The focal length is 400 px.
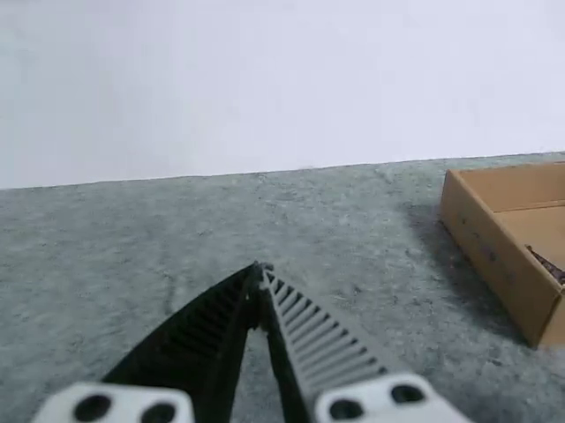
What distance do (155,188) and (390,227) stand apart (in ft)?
0.909

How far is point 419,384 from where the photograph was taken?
78 mm

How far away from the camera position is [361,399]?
0.240 ft

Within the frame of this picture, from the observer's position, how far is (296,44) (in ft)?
1.448

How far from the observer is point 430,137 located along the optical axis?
504mm

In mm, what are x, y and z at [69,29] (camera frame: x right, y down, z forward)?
(-225, -194, 421)

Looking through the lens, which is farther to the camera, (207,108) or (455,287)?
(207,108)

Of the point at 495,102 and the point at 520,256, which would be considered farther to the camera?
the point at 495,102

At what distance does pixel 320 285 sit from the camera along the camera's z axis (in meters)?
0.322

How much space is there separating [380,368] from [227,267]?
27.0 centimetres

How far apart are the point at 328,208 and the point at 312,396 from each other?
348 millimetres

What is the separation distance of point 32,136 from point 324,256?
0.384m

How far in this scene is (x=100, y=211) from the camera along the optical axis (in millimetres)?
436

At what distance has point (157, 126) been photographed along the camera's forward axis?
479 mm

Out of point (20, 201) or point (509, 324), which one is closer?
point (509, 324)

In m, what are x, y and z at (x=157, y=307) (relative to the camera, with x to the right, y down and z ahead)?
(-0.097, 0.073, 0.310)

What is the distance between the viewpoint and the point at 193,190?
469 millimetres

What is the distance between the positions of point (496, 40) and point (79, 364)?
1.672 ft

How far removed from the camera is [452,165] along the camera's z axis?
1.637 ft

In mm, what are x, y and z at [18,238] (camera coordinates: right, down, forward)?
(-264, 26, 401)

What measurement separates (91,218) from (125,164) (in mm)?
96
